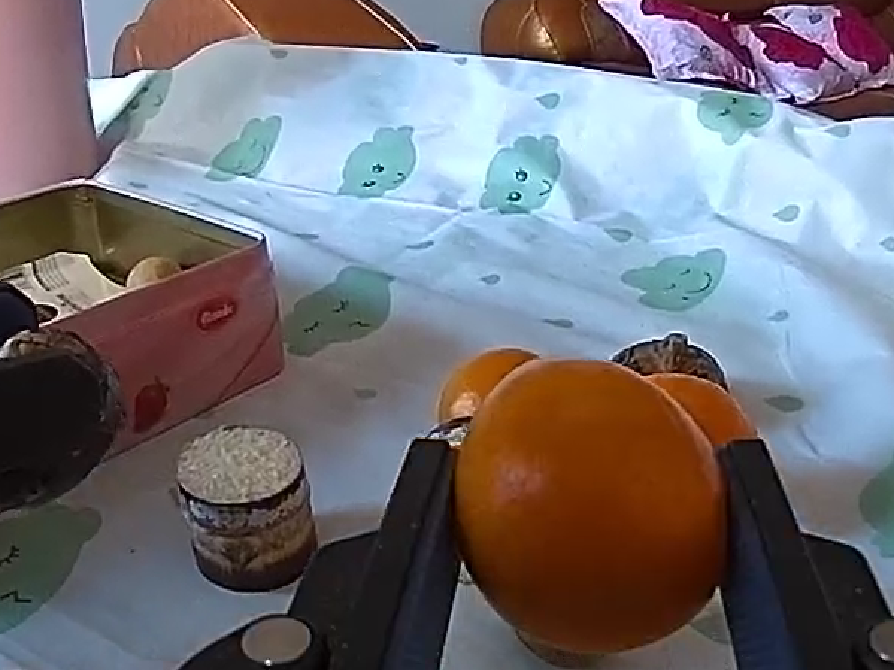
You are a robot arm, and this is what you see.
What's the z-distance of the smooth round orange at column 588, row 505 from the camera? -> The camera is separated from the smooth round orange at column 588, row 505 by 9.8 cm.
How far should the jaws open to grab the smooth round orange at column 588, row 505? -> The real width of the smooth round orange at column 588, row 505 is roughly 3.1 cm.
